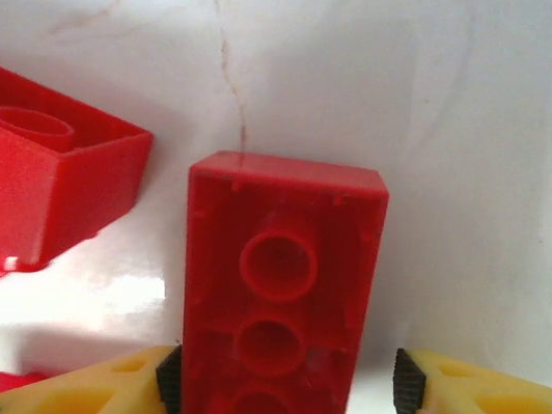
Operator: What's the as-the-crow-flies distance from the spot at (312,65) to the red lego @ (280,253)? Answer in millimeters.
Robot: 37 millimeters
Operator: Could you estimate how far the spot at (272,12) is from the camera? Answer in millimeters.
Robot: 78 millimeters
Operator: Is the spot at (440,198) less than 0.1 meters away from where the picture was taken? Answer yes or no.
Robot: Yes
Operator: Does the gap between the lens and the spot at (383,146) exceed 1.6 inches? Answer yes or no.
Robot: Yes
